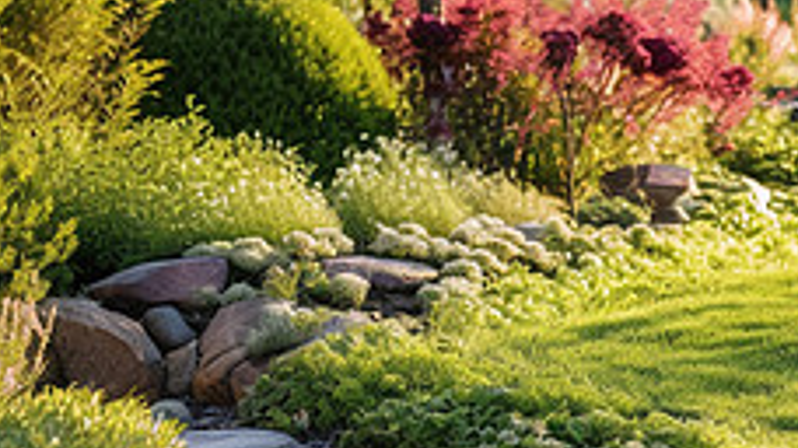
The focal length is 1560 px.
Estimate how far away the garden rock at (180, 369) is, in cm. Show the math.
Edge pixels: (182, 345), (182, 396)
True span: about 21.1 cm
Span in the image = 396 - 345 = 51 px
Depth = focal length * true span / span in the image = 1560 * 21.1 / 51 = 645.4 cm
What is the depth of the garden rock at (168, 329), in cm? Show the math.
Edge pixels: (152, 306), (181, 347)
True span: about 21.4 cm
Span in the image = sqrt((181 - 152)^2 + (347 - 306)^2) = 50 px
Depth = focal length * true span / span in the image = 1560 * 21.4 / 50 = 667.7 cm
